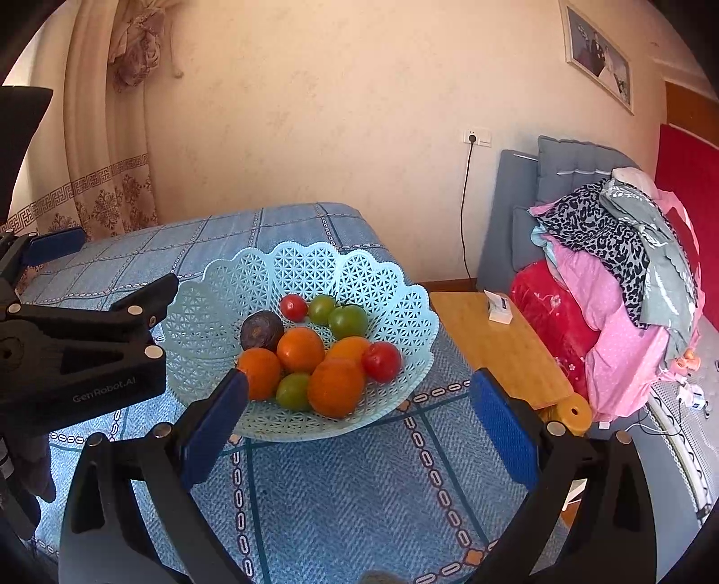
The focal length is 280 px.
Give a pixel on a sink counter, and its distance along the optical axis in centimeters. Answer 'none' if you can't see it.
none
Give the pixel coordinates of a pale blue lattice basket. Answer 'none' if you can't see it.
(x=234, y=288)
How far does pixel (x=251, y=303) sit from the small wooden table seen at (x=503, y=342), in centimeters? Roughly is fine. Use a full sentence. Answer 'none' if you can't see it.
As the crow flies, the small wooden table seen at (x=503, y=342) to pixel (x=251, y=303) is 87 cm.
